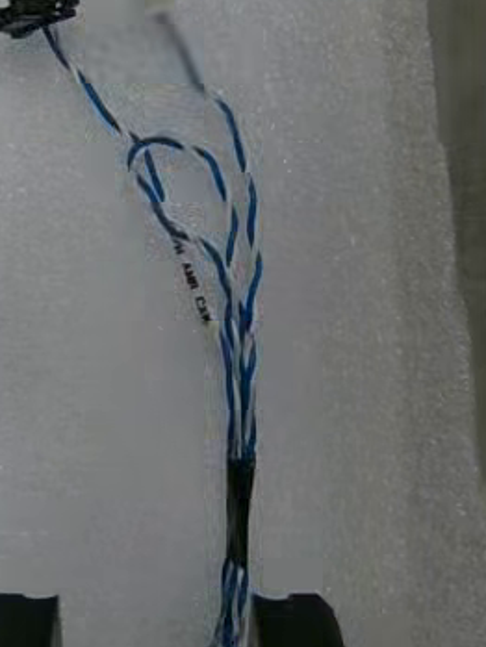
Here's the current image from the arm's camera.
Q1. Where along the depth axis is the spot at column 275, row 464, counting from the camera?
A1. 13.6cm.

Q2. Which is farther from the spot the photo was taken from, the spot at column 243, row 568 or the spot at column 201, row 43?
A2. The spot at column 243, row 568 is farther.

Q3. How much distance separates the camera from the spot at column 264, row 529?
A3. It's 13.9cm away.

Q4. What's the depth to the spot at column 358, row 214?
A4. It's 12.7cm away.

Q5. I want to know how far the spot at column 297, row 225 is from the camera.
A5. Looks like 12.6cm.

